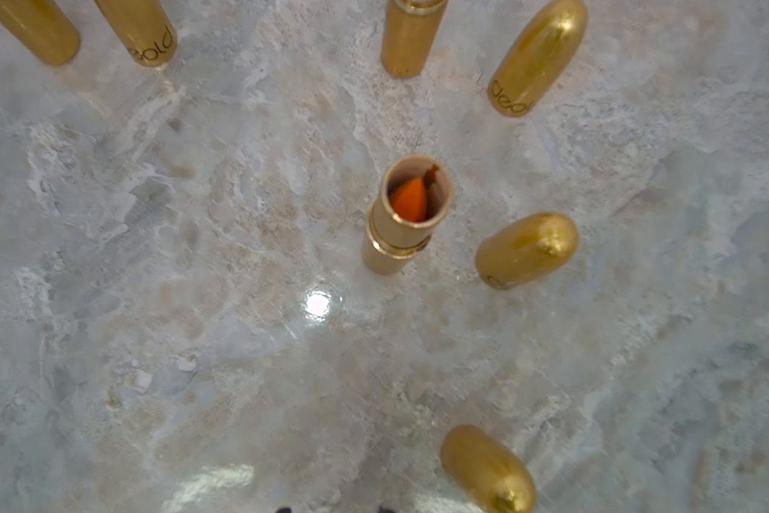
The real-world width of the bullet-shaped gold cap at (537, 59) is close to 0.018 meters.
